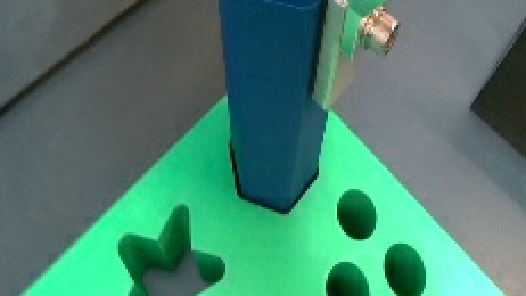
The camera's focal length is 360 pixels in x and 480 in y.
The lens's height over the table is 234 mm.
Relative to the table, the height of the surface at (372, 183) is 50 mm.
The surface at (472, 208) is 0 mm above the table.
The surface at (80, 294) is 49 mm above the table.
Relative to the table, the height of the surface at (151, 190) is 49 mm.
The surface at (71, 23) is 21 mm above the table.
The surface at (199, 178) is 49 mm above the table.
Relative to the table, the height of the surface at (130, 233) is 49 mm.
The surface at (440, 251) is 50 mm above the table.
